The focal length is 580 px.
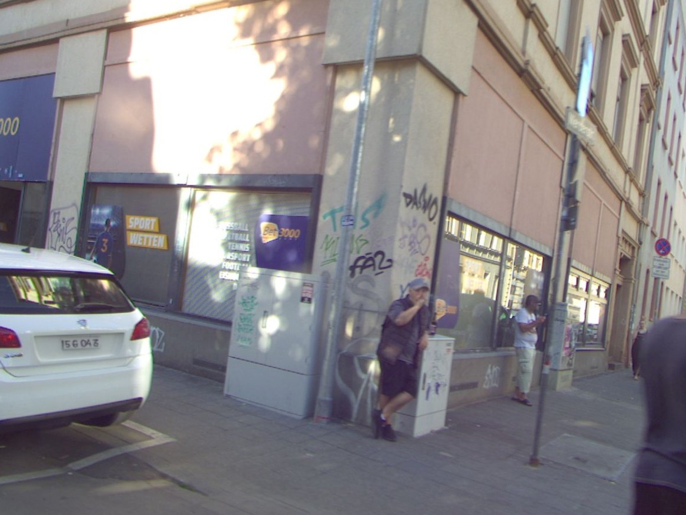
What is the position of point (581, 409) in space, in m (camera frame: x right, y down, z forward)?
(3.96, 2.42, 9.34)

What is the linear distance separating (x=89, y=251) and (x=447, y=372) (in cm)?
614

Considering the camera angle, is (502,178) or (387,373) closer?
(387,373)

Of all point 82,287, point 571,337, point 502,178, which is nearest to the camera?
point 82,287

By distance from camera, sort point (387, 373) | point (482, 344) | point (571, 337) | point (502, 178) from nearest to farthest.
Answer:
point (387, 373)
point (502, 178)
point (482, 344)
point (571, 337)

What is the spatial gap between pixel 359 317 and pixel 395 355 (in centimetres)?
83

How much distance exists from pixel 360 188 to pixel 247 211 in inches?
74.0

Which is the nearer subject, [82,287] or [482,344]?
[82,287]

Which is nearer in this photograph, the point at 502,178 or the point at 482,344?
the point at 502,178

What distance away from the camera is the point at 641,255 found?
780 inches

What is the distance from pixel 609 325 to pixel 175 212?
13.4 m

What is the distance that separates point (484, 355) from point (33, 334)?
6.20 m

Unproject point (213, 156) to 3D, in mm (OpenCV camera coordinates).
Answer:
(-1752, -1304, 8038)

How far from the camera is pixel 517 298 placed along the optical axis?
1148cm

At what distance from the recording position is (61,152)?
403 inches

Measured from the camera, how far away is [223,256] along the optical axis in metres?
7.83

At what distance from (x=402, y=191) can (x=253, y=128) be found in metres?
2.39

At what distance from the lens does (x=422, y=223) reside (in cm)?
672

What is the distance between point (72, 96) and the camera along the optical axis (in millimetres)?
10070

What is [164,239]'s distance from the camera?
8558mm

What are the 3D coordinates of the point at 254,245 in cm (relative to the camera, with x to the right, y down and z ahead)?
(-113, -15, 757)

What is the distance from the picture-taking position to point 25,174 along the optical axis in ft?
35.3

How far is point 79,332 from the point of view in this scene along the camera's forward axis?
4235 millimetres
